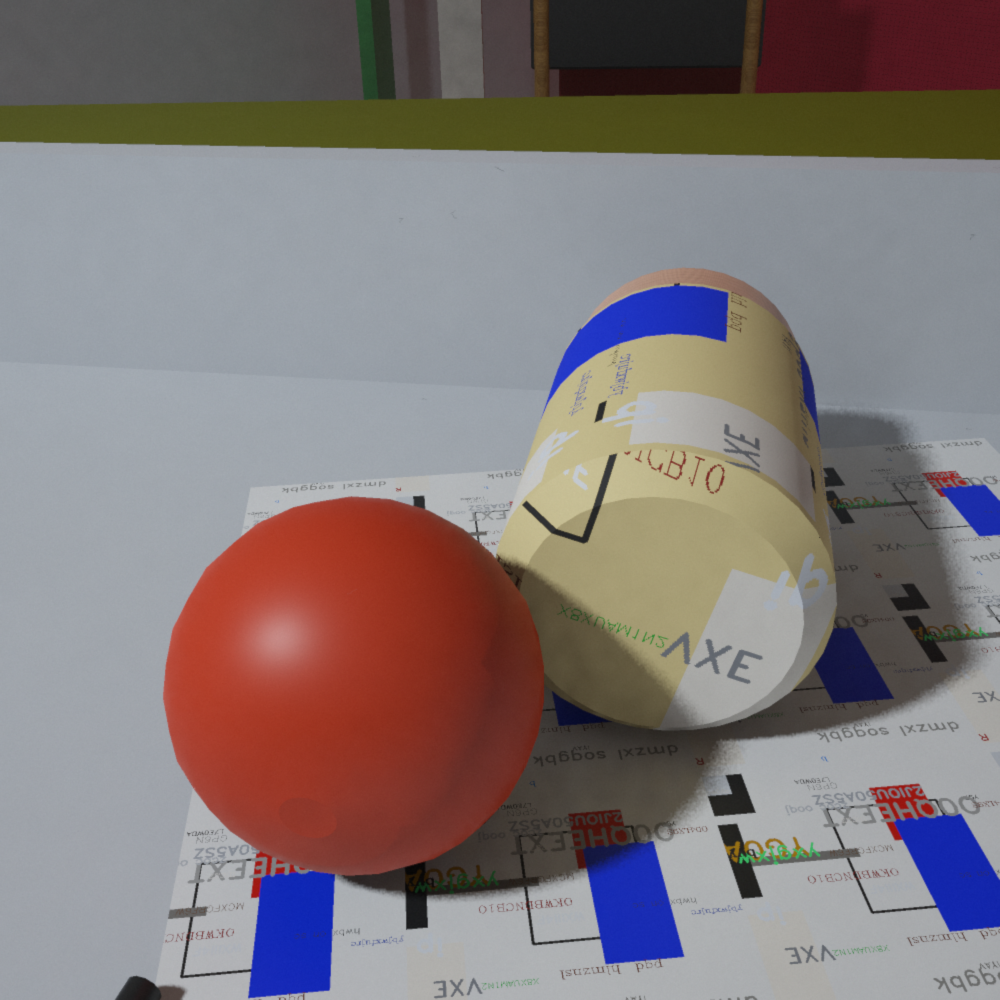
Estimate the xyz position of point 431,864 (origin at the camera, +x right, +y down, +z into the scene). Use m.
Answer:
(-0.012, 0.064, 0.205)

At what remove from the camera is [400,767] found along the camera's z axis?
0.171m

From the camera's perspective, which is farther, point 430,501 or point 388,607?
point 430,501

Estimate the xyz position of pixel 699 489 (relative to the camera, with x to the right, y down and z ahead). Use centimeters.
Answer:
(3.4, -0.2, 19.9)

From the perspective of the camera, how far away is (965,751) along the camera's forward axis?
0.742 feet

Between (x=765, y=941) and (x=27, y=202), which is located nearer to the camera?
(x=765, y=941)

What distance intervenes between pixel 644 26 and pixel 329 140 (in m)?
1.603

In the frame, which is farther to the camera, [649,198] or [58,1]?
[58,1]

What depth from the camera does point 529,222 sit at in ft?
1.132

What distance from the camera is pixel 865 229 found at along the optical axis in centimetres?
32.8

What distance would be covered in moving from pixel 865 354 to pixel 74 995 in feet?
0.882

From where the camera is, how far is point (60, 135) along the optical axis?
71.1cm

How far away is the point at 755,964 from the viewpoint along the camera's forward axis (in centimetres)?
18.6

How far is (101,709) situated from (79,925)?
0.057 meters

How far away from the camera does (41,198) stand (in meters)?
0.370

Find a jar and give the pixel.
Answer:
(676, 509)

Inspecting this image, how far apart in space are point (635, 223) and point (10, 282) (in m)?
0.208

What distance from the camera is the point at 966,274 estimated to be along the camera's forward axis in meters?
0.330
